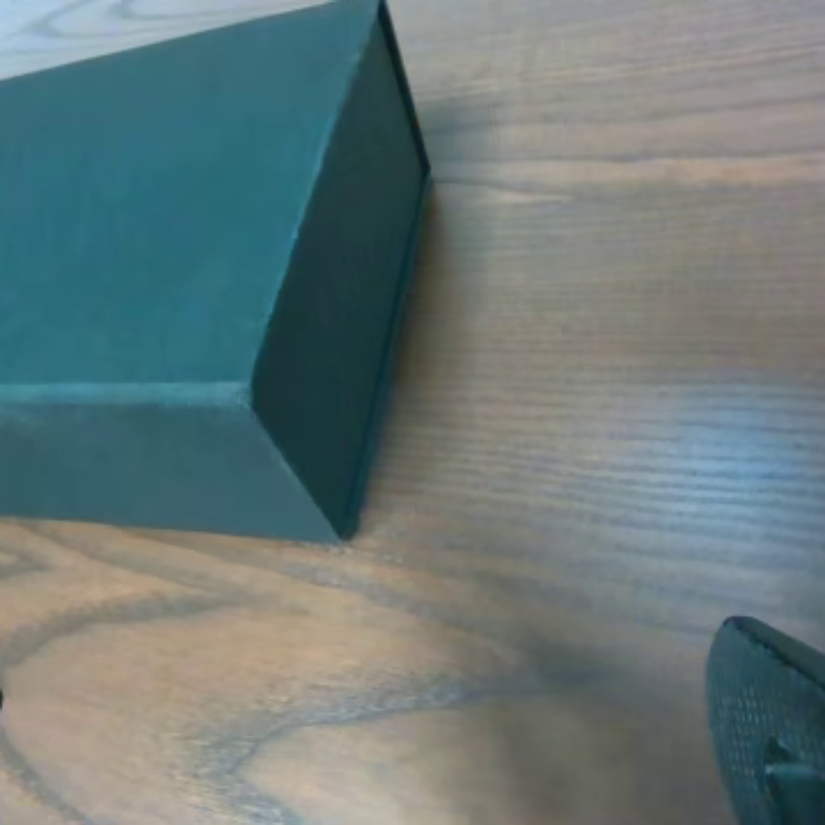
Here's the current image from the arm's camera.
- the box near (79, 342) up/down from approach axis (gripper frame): 0.4cm up
